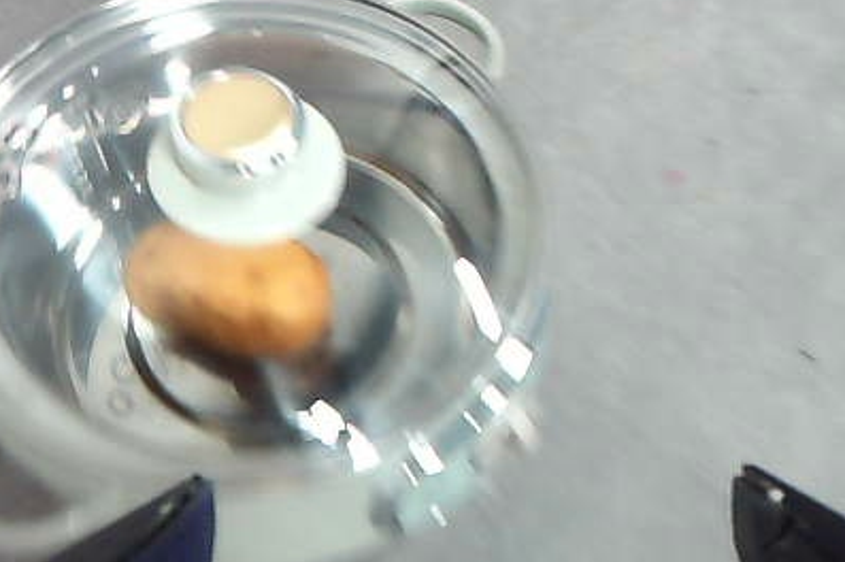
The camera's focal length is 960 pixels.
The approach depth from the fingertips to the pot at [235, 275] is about 27 centimeters.
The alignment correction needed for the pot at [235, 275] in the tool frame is 10 centimeters left and 6 centimeters down.
